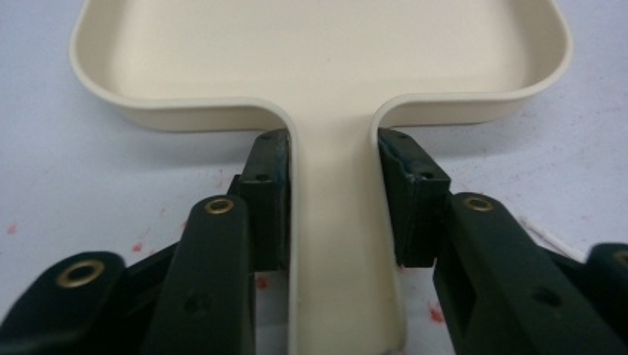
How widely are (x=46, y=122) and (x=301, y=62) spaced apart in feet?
0.322

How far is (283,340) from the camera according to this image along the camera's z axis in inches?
3.35

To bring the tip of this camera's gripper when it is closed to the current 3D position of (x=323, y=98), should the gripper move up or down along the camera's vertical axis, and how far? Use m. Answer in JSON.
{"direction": "up", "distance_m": 0.024}

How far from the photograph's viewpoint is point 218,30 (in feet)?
0.427

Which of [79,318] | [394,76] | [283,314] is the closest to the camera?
[79,318]

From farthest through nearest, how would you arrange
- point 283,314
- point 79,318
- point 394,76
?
point 394,76 > point 283,314 > point 79,318

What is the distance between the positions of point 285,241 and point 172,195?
0.168 feet

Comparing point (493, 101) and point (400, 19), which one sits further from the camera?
point (400, 19)

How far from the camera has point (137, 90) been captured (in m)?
0.118

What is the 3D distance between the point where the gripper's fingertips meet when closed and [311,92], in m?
0.029

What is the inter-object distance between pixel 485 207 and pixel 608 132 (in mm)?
92

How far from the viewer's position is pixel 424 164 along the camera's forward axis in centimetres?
7.7

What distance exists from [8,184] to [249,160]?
93mm

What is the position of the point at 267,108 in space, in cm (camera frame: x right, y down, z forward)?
(-1.4, -2.1, 9.9)

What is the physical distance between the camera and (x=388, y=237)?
85mm

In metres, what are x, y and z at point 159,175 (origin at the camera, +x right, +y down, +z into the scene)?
(-0.053, -0.001, 0.110)

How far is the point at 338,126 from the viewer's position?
0.110 m

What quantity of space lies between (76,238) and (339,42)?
0.116m

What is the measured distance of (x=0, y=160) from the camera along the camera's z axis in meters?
0.113

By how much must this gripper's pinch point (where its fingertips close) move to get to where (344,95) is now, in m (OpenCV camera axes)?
(0.006, -0.025, 0.009)

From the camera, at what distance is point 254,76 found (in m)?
0.122

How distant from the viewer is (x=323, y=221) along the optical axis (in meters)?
0.097

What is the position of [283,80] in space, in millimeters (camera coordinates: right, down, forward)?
(-11, -37, 121)

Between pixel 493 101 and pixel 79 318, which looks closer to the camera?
pixel 79 318

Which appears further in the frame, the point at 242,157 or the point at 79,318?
the point at 242,157

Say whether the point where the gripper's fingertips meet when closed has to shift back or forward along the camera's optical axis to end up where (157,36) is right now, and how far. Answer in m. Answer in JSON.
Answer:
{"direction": "forward", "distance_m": 0.020}

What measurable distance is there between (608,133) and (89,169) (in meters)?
0.188
